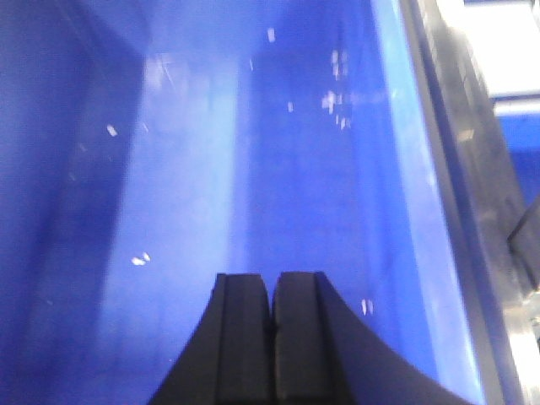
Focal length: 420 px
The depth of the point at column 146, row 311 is 37.8 cm.
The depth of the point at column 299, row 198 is 42.2 cm.
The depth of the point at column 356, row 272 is 37.9 cm.
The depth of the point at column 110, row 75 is 53.0 cm.
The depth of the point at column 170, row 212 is 42.6 cm.
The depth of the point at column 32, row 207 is 40.6 cm.
